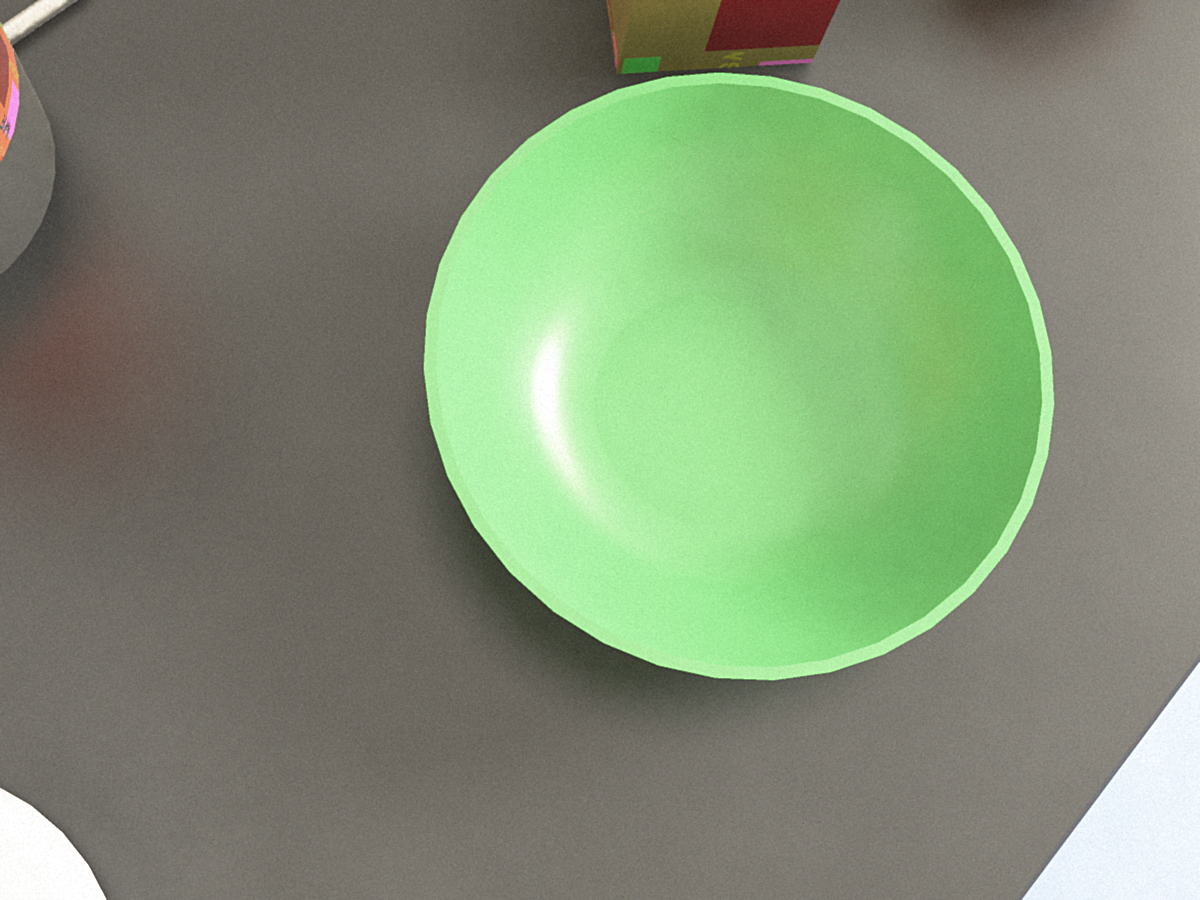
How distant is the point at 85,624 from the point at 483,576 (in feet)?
0.335

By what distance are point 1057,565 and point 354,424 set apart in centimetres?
19.6

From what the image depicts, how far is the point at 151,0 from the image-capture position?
17.61 inches

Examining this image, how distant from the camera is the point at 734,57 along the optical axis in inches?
17.90

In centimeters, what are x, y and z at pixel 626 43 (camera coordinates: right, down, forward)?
(0.7, -11.4, 43.9)

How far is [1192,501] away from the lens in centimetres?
43.9

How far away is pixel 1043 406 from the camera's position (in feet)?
1.296

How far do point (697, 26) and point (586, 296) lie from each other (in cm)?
8.2

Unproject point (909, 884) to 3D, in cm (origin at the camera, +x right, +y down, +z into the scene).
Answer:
(8.0, 11.2, 40.3)

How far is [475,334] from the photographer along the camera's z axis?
0.401 metres

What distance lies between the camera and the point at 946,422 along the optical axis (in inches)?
16.47

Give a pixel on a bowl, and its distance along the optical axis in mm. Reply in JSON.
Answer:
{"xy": [738, 376], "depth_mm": 431}

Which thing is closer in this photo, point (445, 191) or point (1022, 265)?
point (1022, 265)

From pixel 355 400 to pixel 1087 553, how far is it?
206mm

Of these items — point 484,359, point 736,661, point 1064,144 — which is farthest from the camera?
point 1064,144

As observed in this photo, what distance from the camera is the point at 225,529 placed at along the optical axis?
1.342ft

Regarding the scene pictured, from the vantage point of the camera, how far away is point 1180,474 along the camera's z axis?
44.1 cm

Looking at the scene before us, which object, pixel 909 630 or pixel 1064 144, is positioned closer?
pixel 909 630
